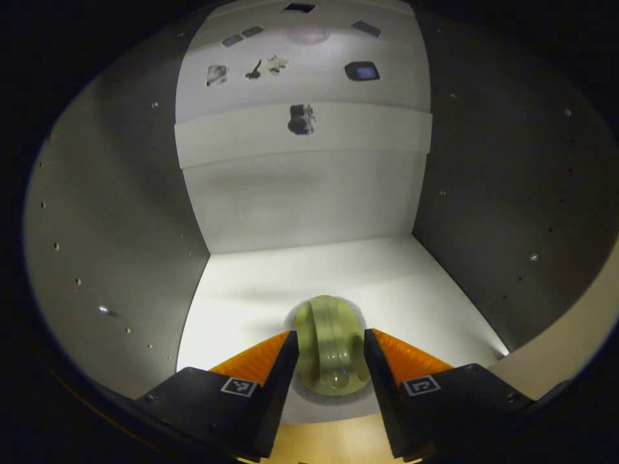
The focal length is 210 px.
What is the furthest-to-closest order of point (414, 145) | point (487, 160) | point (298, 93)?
1. point (414, 145)
2. point (298, 93)
3. point (487, 160)

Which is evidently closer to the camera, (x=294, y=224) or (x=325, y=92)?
(x=325, y=92)

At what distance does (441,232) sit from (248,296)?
283 millimetres

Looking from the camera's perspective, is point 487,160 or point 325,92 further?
point 325,92

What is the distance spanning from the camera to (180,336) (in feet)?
0.562

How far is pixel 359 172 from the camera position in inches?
10.65

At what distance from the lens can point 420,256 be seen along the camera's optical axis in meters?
0.286

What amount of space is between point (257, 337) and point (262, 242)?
166 mm

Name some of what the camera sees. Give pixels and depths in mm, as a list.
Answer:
- white back panel (305, 186): 274 mm
- white cabinet floor (318, 270): 277 mm
- pale green rounded brush (331, 345): 124 mm

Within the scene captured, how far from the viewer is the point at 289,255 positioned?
30.9 centimetres

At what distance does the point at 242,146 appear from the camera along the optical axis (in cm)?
23.3

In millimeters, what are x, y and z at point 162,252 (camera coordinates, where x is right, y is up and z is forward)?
(-163, -25, 183)

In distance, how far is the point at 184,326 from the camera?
0.617ft

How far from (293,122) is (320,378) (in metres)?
0.295

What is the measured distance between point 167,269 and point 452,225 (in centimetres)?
35.8

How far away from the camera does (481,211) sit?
17.2 cm

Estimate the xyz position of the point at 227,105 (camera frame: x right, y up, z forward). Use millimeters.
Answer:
(-109, 181, 200)

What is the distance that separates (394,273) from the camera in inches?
10.24
